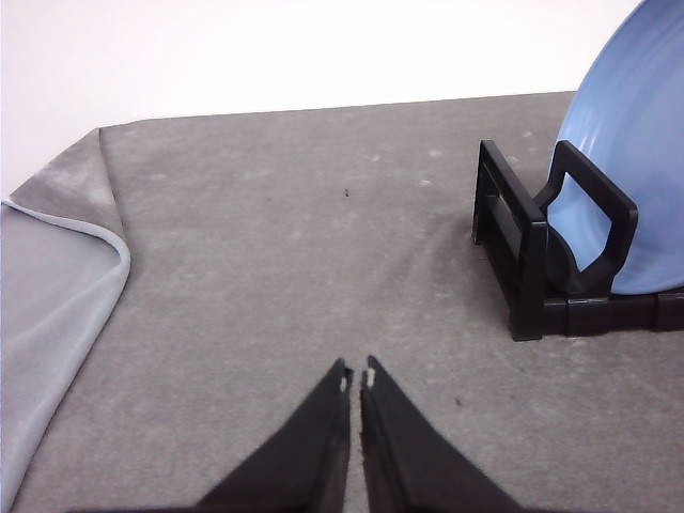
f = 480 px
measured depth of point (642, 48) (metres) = 0.337
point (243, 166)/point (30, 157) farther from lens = point (30, 157)
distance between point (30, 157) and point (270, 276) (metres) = 0.595
